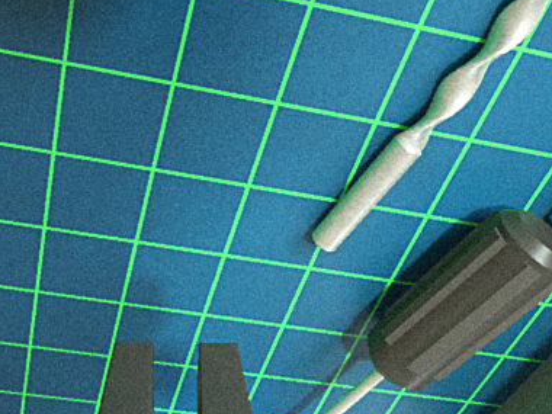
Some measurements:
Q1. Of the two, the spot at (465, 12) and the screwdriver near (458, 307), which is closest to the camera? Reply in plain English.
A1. the spot at (465, 12)

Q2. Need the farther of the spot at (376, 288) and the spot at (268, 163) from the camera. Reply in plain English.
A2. The spot at (376, 288) is more distant.

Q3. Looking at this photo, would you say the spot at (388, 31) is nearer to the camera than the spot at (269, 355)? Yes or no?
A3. yes

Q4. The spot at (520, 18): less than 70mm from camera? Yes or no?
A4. no

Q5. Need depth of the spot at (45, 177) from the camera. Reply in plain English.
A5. It's roughly 169mm from the lens.

